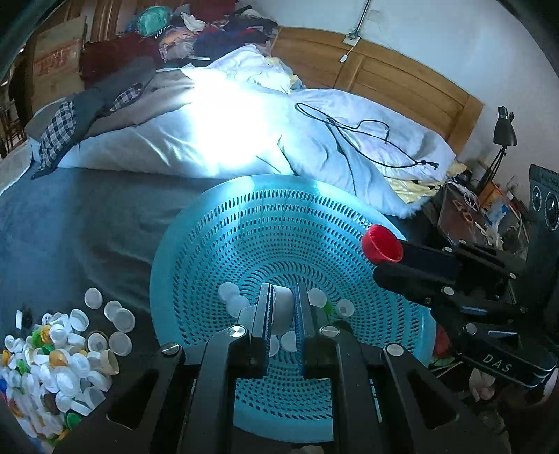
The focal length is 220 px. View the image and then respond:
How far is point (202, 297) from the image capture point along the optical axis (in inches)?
10.56

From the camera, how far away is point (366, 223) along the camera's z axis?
342 millimetres

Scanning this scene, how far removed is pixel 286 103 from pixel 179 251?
58.1 centimetres

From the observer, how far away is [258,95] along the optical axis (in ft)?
2.022

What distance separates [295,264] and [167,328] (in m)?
0.247

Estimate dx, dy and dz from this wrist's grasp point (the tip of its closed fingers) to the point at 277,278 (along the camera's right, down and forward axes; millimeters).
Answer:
(-3, 34, 207)

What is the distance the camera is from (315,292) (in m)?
0.309

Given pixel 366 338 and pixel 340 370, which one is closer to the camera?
pixel 340 370

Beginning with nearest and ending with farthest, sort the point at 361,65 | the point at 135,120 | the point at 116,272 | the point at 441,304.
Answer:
the point at 441,304 → the point at 116,272 → the point at 135,120 → the point at 361,65

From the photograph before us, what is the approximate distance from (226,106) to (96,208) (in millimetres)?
491

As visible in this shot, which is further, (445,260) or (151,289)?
(151,289)

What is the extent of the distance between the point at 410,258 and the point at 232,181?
0.823 feet

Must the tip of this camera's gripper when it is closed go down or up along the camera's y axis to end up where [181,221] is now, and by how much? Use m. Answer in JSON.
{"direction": "up", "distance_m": 0.051}

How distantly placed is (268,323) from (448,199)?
0.732 metres

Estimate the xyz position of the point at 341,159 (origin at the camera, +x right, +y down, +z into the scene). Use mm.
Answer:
(157, -193, 499)

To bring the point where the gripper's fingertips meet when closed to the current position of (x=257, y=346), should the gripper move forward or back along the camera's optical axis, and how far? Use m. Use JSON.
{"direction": "back", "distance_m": 0.054}

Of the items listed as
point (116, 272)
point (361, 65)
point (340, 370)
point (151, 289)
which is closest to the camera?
point (340, 370)

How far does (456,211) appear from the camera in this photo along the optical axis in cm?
50.0

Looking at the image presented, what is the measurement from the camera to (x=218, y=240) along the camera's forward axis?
30.6 centimetres

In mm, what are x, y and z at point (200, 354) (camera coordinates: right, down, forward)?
(-32, 48, 73)

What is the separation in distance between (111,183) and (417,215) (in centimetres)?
86.4

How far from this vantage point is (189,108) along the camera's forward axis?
1.878 ft

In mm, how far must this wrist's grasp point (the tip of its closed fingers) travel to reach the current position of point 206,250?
186

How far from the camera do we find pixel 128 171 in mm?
432

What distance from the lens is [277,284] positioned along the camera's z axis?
0.330m

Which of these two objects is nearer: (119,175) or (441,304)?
(441,304)

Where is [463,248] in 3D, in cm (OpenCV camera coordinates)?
(14.6, 1.0, 12.4)
